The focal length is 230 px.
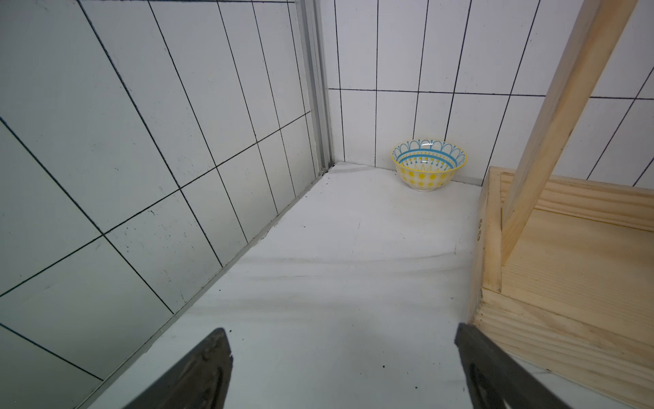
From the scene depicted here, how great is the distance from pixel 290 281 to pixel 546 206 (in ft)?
1.096

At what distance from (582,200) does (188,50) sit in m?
0.498

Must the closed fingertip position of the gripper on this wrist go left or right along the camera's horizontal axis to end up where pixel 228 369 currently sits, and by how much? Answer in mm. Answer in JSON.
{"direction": "left", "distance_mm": 44}

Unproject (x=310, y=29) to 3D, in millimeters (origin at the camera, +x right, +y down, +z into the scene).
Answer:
(-47, -276, 384)

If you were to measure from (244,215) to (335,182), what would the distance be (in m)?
0.173

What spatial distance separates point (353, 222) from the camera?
34.6cm

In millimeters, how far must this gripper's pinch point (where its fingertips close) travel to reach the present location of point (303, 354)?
144

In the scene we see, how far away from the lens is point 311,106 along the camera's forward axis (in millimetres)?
462

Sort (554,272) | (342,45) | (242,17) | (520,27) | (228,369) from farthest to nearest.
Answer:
(342,45), (242,17), (520,27), (554,272), (228,369)

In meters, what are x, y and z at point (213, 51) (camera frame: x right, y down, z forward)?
(-0.160, -0.186, 0.295)

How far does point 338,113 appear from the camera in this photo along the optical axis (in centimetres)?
44.4

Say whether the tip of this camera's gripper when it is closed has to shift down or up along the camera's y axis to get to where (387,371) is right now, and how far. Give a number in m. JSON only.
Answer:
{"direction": "down", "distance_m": 0.082}

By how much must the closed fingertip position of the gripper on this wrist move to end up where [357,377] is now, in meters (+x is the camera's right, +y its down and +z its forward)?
(0.017, 0.086, 0.100)

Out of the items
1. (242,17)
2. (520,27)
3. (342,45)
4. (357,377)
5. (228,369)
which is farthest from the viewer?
(342,45)

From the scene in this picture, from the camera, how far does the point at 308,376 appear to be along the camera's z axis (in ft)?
0.649

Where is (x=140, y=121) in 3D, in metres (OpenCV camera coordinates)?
(-0.218, -0.087, 0.253)

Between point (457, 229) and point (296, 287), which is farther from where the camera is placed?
point (457, 229)

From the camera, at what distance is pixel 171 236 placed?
308 mm

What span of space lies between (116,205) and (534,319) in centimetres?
40.8

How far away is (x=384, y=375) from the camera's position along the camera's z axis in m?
0.194

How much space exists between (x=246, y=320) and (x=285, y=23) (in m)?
0.418

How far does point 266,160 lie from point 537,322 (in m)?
0.395

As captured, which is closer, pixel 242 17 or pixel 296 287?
pixel 296 287

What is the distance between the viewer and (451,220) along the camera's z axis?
1.070 feet

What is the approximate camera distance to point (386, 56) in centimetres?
36.1

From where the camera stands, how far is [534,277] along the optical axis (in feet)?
0.794
